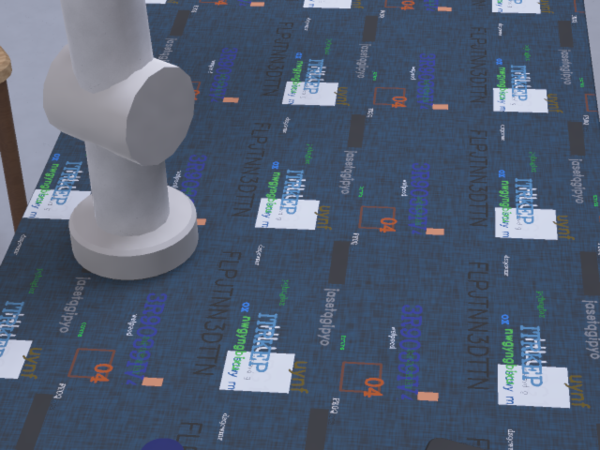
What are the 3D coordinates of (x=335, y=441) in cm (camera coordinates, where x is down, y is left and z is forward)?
(17.3, -2.8, 112.2)

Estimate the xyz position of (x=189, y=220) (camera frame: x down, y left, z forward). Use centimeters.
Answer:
(-0.4, 10.3, 131.1)

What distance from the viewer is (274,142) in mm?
1483

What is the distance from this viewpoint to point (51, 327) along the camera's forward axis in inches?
48.99

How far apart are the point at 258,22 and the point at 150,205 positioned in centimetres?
48.4

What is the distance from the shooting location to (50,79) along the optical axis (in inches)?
48.49

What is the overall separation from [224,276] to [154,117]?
0.565 ft

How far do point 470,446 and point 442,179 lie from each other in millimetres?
386

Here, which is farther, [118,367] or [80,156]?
[80,156]

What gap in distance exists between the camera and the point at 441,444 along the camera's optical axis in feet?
3.621

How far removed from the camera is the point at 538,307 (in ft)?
4.102

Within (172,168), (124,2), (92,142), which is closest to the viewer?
(124,2)

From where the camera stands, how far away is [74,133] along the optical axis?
1243 millimetres

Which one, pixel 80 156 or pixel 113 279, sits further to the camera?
pixel 80 156

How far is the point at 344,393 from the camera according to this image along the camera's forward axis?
1.166m

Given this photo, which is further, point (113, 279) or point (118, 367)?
point (113, 279)

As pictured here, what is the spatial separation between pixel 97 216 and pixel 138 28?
7.97 inches

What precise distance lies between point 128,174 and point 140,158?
0.128 ft

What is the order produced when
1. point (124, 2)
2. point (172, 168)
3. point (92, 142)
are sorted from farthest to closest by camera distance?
point (172, 168) → point (92, 142) → point (124, 2)

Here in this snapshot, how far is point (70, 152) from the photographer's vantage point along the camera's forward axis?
147.6 centimetres

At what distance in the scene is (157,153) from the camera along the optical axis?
48.74 inches

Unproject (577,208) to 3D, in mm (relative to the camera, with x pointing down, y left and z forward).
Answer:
(-16, -271, 1372)

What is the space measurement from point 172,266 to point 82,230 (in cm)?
9.0
